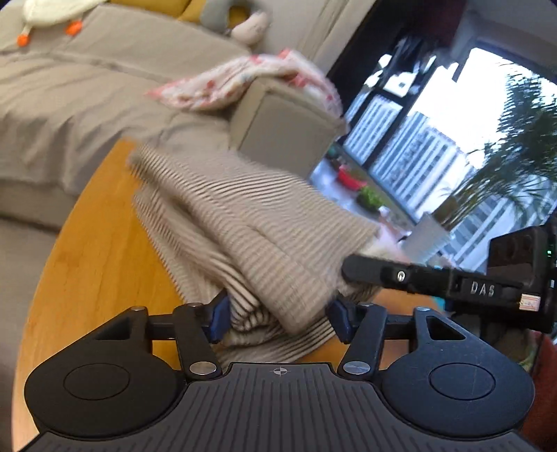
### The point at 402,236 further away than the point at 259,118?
yes

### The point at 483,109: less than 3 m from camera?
yes

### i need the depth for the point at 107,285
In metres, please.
That's 0.15 m.

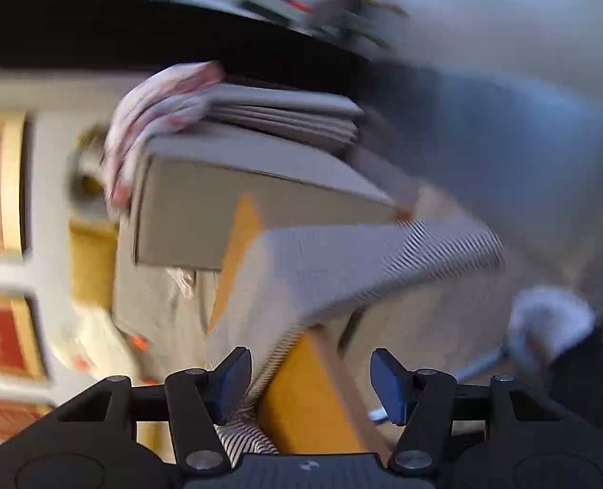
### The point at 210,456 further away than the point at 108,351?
no

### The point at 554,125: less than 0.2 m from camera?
no

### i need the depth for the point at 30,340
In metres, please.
That's 1.44 m.

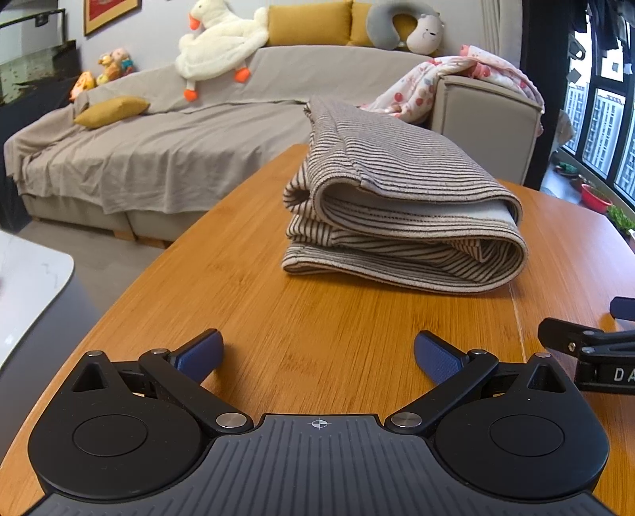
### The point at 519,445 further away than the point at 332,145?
no

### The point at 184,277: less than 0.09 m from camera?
no

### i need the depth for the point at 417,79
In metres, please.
That's 0.66 m.

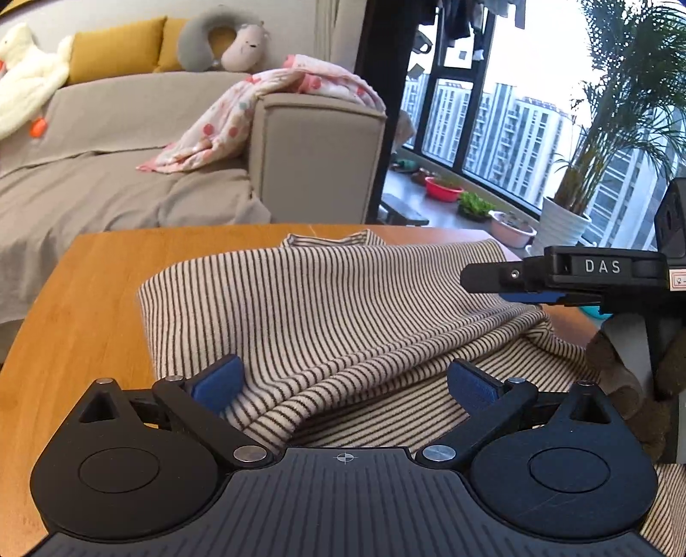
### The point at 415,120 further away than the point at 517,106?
yes

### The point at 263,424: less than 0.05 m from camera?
no

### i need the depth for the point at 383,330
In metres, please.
That's 0.18 m.

